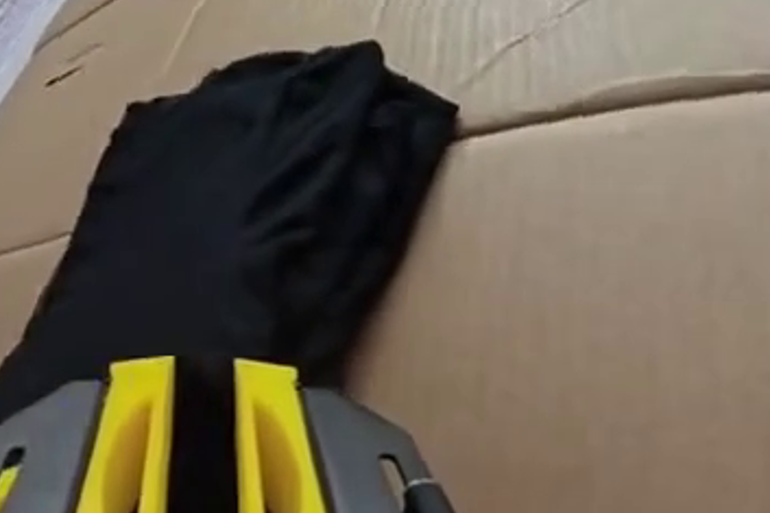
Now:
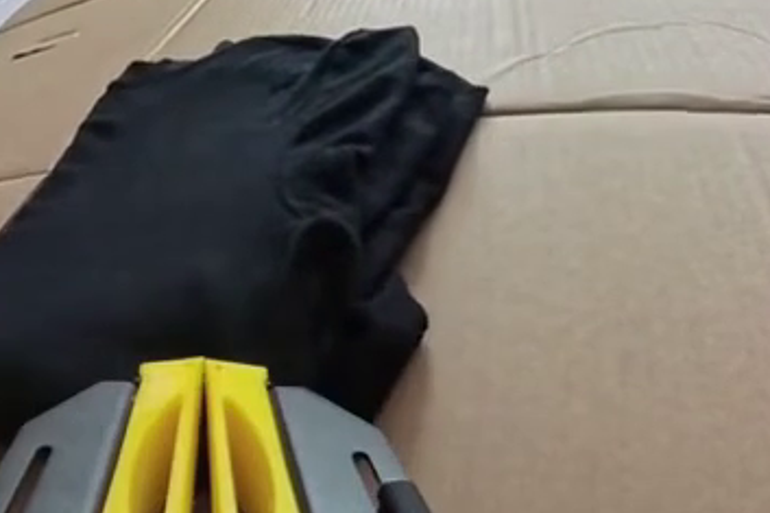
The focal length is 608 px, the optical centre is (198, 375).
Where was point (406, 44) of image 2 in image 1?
[366, 67]
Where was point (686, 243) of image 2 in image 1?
[664, 312]
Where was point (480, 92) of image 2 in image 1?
[450, 110]
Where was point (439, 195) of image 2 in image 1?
[395, 266]
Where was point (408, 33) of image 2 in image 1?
[370, 50]
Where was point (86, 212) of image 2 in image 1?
[89, 302]
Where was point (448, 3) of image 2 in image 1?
out of view
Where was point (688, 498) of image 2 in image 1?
out of view
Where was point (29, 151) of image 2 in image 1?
[59, 206]
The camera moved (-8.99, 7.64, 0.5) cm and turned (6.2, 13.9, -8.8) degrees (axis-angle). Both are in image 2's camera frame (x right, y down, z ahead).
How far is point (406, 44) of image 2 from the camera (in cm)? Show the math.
In image 1: (366, 67)
Lens distortion: too large to triangulate
Depth by eye ≈ 32.2 cm
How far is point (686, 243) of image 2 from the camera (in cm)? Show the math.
In image 1: (664, 312)
Lens distortion: too large to triangulate
Depth by eye ≈ 20.6 cm
